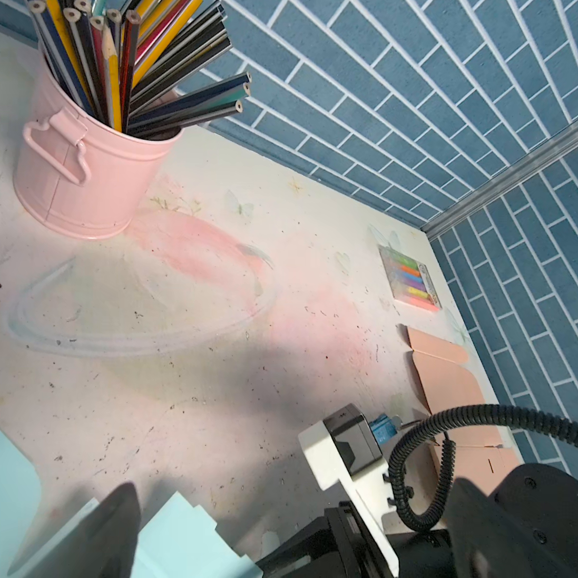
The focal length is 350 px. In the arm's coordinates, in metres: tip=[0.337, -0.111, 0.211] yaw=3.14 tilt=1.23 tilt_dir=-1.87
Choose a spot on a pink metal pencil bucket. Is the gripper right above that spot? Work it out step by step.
Pink metal pencil bucket: pixel (84, 187)
Spot straight below the gripper: (75, 548)
Gap right in the picture ≈ -0.078 m (as if seen from straight overhead; perspective puts the point's pixel right of the landing spot)
Gap up in the picture ≈ 0.199 m
Picture right, in the arm's axes = (cos(yaw), sin(yaw)) = (cos(3.14), sin(3.14)) = (-1.000, 0.002)
Picture up, in the arm's axes = (-sin(yaw), cos(yaw)) = (-0.002, -1.000)
Move = gap right × picture right + gap up × picture up = -0.078 × (-1.000, 0.002) + 0.199 × (-0.002, -1.000) = (0.078, -0.199) m
Goal = tip + move = (0.337, -0.111) + (0.078, -0.199) = (0.415, -0.310) m
Distance to move = √(0.078² + (-0.199)²) = 0.214 m
Lined up (within 0.02 m)? 0.214 ≥ 0.02, so no
